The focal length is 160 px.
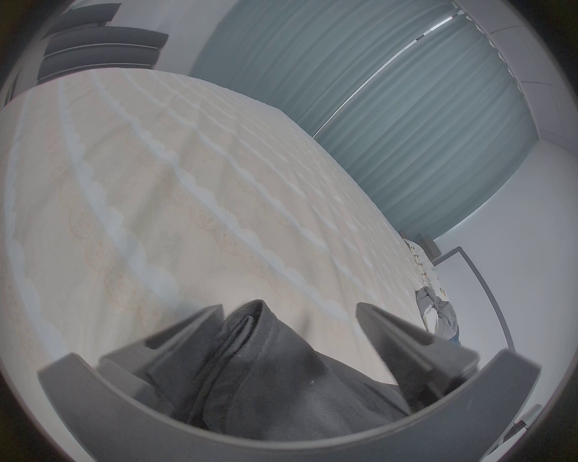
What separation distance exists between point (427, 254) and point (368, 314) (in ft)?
6.12

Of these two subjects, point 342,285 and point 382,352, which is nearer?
point 382,352

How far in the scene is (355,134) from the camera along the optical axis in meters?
1.15

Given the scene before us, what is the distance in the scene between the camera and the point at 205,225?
0.386 feet

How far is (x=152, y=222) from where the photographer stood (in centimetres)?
8.8

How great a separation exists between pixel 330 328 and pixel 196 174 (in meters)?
0.21

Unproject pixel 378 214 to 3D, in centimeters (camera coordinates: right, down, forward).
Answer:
(54.7, -10.3, 86.8)

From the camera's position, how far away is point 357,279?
229 mm

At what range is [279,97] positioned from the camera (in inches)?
44.48

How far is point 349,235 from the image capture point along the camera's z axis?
0.31 meters

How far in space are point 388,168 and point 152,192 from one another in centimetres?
159.7

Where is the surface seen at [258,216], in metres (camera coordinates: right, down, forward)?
(-0.032, -0.016, 0.166)

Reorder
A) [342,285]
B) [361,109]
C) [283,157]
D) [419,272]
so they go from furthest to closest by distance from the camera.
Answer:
[361,109] > [419,272] > [283,157] > [342,285]

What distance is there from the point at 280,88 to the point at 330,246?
5.094 ft

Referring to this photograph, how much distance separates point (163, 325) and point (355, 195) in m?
0.74

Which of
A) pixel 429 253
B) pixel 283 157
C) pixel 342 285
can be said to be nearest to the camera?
pixel 342 285

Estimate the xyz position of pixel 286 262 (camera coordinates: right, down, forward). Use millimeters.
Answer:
(-2, 31, 155)

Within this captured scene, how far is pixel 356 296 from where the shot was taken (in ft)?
0.66

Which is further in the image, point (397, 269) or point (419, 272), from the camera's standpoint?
point (419, 272)

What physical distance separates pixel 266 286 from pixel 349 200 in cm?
46.6

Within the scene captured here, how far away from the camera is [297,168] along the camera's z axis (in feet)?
1.12

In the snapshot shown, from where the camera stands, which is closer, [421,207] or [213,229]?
[213,229]

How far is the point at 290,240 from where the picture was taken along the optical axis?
0.588ft
